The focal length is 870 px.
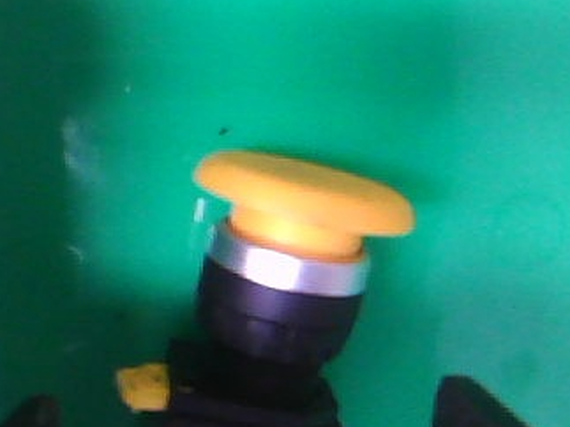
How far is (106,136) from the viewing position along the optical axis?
5.65 inches

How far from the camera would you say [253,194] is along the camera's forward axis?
133 millimetres

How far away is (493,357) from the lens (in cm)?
16.2

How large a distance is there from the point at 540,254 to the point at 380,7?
0.05 m

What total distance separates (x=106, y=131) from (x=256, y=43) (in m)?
0.03

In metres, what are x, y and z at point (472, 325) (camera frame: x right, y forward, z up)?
(0.034, 0.160, -0.020)

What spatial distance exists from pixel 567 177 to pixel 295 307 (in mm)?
59

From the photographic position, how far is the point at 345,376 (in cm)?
15.8

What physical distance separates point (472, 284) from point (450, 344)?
0.01 m

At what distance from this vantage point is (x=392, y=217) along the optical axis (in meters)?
0.14

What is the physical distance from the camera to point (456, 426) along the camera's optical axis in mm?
104

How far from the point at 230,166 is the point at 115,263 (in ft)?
0.09

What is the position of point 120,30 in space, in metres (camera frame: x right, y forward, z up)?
(-0.027, 0.142, 0.030)

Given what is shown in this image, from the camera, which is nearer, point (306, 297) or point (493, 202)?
point (306, 297)

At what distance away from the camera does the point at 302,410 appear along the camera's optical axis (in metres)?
0.14

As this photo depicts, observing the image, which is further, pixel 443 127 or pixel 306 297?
pixel 443 127

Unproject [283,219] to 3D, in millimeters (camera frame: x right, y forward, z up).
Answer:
(0, 134, -1)

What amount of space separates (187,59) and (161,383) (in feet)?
0.18

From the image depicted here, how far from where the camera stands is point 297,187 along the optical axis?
13.3cm

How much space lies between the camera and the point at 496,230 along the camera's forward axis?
0.16m
